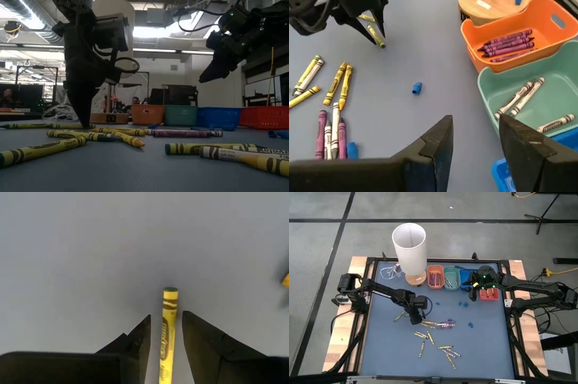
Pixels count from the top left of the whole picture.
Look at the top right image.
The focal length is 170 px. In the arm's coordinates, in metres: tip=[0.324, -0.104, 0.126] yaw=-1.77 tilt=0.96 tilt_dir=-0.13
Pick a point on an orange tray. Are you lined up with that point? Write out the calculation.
Orange tray: pixel (554, 37)
Going straight down, the gripper lands at: (478, 167)
Offset right in the picture ≈ 0.137 m
Offset up in the picture ≈ 0.192 m
Picture right, in the arm's axes = (cos(yaw), sin(yaw)) = (cos(-1.77), sin(-1.77)) = (-0.198, -0.980)
Picture up, in the arm's axes = (-sin(yaw), cos(yaw)) = (0.980, -0.198)
Move = offset right * picture right + offset up * picture up = 0.137 * (-0.198, -0.980) + 0.192 * (0.980, -0.198) = (0.161, -0.172) m
New position = tip + move = (0.324, -0.104) + (0.161, -0.172) = (0.485, -0.276) m
Distance to move = sqrt(0.161^2 + (-0.172)^2) = 0.236 m
Lined up (within 0.02 m)? 0.236 >= 0.02, so no
